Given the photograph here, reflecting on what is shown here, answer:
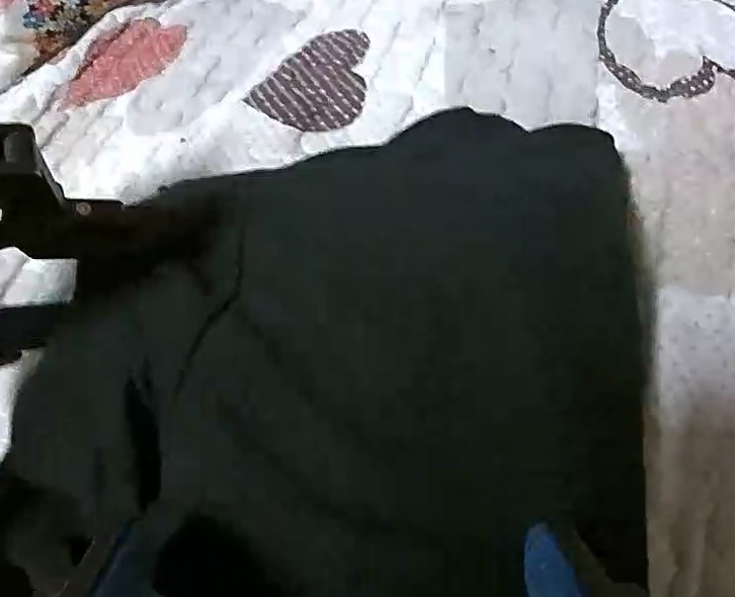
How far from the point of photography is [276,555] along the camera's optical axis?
143mm

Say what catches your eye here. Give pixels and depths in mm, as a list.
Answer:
- pants (398, 368): 162 mm

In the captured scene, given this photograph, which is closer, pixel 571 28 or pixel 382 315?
pixel 382 315

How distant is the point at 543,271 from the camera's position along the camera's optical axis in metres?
0.168

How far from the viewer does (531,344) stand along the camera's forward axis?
15.8 cm

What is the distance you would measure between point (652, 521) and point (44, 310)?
219 mm

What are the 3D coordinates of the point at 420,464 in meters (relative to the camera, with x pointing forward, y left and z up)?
(0.148, -0.013, -0.041)

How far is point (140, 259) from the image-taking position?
0.206m

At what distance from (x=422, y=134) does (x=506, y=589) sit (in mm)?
167

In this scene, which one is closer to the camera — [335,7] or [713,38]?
[713,38]

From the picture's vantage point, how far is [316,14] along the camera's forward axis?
344mm

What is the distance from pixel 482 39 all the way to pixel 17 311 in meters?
0.246

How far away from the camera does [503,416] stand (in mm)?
150

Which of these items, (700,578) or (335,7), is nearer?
(700,578)

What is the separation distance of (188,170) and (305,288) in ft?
0.482

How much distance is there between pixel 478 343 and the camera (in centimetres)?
16.1

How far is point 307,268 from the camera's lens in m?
0.185

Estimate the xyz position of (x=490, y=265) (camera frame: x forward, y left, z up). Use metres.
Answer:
(0.172, -0.034, 0.009)
